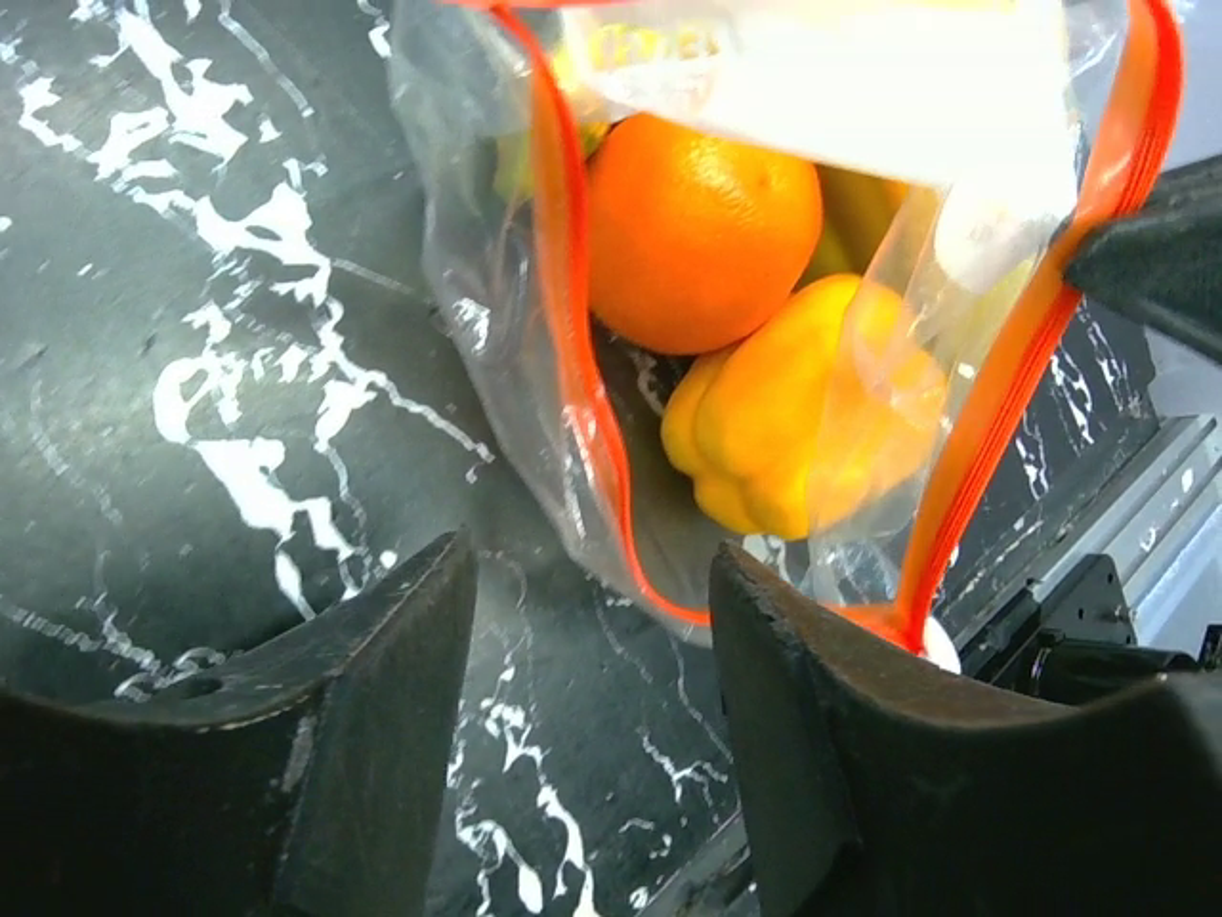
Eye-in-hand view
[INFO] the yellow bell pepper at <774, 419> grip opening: 6 centimetres.
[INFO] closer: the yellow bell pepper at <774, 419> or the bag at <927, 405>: The bag.
